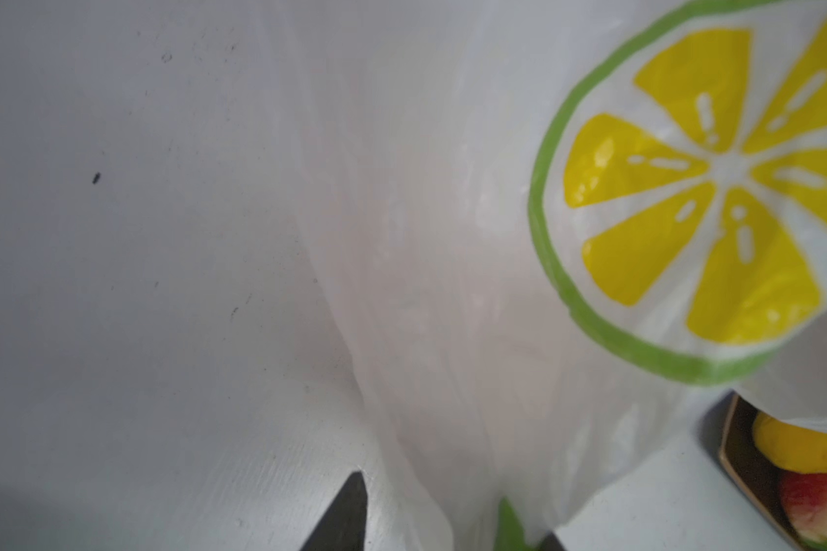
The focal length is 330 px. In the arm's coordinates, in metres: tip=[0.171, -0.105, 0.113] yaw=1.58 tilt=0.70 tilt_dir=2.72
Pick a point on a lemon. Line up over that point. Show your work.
Lemon: pixel (802, 450)
Where the gripper would land: (355, 420)
Offset right in the image ≈ 0.318 m
Offset up in the image ≈ -0.030 m
Image right, in the arm's axes = (cos(yaw), sin(yaw)) = (cos(1.58), sin(1.58)) = (-0.009, 1.000)
Image up, in the arm's axes = (-sin(yaw), cos(yaw)) = (-1.000, -0.009)
Move = offset right * image right + offset up * image up = 0.318 * (-0.009, 1.000) + (-0.030) * (-1.000, -0.009) = (0.027, 0.318) m
Goal = tip + move = (0.171, -0.105) + (0.027, 0.318) = (0.198, 0.213) m
Distance to move = sqrt(0.027^2 + 0.318^2) = 0.319 m
Lined up already (within 0.02 m)? 0.319 >= 0.02, so no
